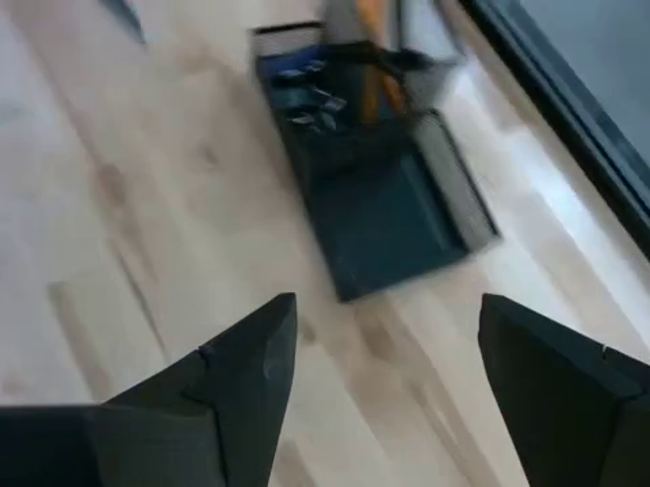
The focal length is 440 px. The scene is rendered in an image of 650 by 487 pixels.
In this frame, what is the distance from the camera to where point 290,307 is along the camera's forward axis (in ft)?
0.32

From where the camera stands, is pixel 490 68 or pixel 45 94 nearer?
pixel 45 94

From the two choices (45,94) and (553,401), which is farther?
(45,94)

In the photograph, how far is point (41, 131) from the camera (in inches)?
12.20

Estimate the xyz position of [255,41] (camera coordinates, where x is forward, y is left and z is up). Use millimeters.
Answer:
(327, 51, 149)

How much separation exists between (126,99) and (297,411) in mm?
249

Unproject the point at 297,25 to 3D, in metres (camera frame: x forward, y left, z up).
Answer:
(0.331, 0.020, 0.164)

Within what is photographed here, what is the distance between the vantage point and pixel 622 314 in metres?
0.33

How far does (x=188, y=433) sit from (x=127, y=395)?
0.01 m

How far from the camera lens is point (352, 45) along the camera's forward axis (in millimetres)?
309

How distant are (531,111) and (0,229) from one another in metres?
0.41

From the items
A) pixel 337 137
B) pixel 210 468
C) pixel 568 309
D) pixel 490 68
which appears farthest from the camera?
pixel 490 68

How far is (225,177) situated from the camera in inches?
12.53

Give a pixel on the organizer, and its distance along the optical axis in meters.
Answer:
[378, 190], 0.331 meters

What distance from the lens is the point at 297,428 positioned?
0.888ft

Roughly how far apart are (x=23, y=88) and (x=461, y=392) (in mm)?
368

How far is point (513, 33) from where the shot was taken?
0.40 m

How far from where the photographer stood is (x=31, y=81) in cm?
32.1
